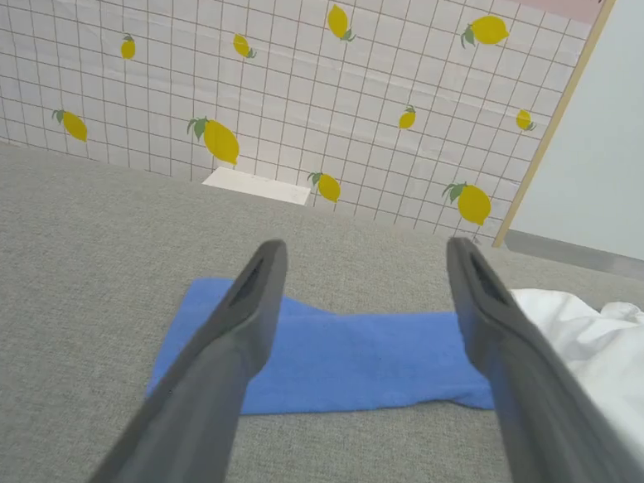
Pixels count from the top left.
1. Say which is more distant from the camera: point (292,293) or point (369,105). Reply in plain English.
Between point (292,293) and point (369,105), the object deeper in the scene is point (369,105).
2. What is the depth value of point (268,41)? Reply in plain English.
From the lens, point (268,41) is about 78.3cm away.
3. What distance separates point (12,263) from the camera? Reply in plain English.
By my estimate, point (12,263) is 27.5cm from the camera.
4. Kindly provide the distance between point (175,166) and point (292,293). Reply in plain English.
In the real scene, point (175,166) and point (292,293) are separated by 76.7cm, point to point.
